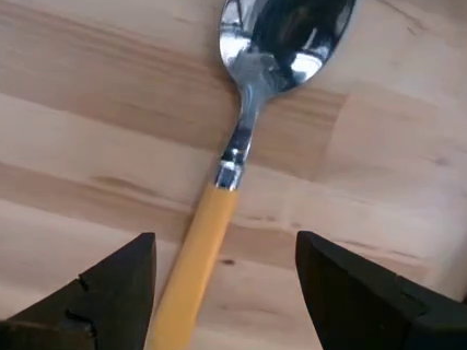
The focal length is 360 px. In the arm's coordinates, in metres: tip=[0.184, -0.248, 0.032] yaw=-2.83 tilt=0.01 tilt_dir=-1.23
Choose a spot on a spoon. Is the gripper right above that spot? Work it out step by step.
Spoon: at (240, 162)
Going straight down, the gripper lands at: (223, 196)
Gap right in the picture ~ 0.007 m
Gap up in the picture ~ 0.014 m
Picture right, in the arm's axes = (cos(yaw), sin(yaw)) = (cos(-2.83), sin(-2.83)) = (-0.952, -0.307)
Picture up, in the arm's axes = (-sin(yaw), cos(yaw)) = (0.307, -0.952)
Move = gap right * picture right + gap up * picture up = 0.007 * (-0.952, -0.307) + 0.014 * (0.307, -0.952) = (-0.002, -0.015) m
Goal = tip + move = (0.184, -0.248) + (-0.002, -0.015) = (0.182, -0.263) m
Length of the move = sqrt((-0.002)**2 + (-0.015)**2) = 0.015 m
Lined up (within 0.02 m)? 0.015 < 0.02, so yes
